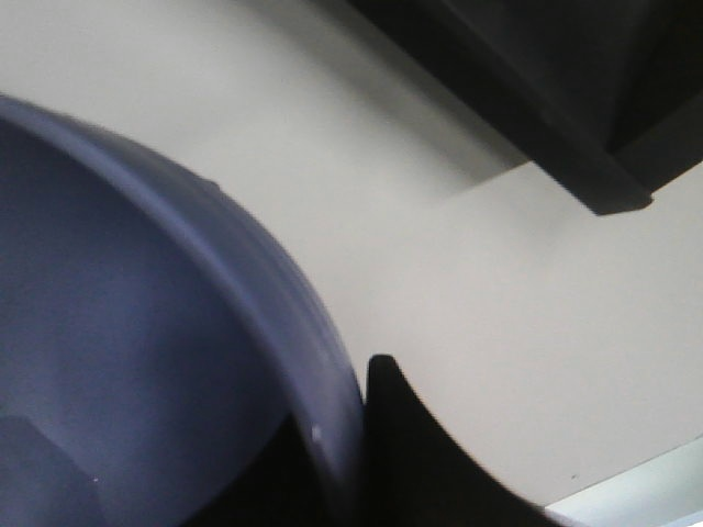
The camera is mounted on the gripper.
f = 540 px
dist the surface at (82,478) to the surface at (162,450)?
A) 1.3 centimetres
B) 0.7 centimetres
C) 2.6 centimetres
C) 2.6 centimetres
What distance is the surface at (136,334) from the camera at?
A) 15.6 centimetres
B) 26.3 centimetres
A) 15.6 centimetres
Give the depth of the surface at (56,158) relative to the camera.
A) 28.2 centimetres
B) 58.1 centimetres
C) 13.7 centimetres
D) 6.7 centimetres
C) 13.7 centimetres
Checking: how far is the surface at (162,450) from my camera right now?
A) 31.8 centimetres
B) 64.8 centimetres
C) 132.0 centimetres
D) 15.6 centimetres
D) 15.6 centimetres
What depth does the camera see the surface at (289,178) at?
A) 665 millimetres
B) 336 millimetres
B) 336 millimetres
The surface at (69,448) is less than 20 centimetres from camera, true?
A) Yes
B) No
A) Yes
